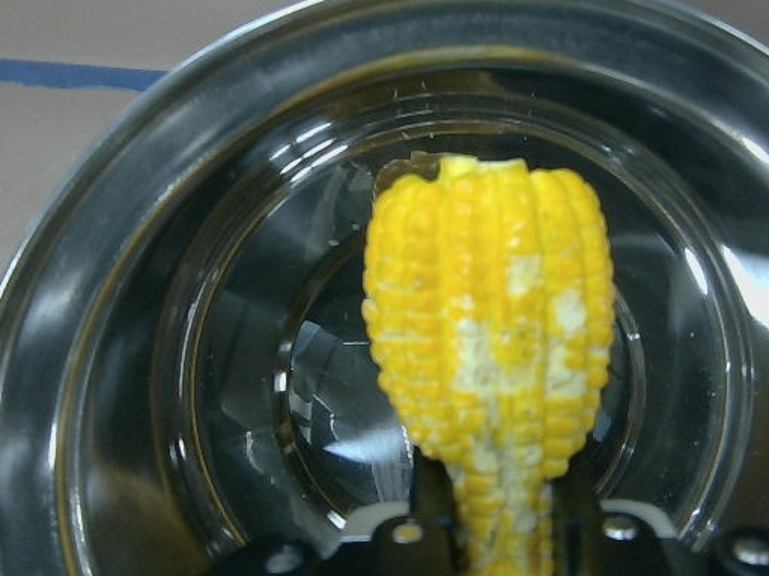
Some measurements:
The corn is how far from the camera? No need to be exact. 126 millimeters
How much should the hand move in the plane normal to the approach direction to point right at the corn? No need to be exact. left by 3 millimeters and up by 45 millimeters
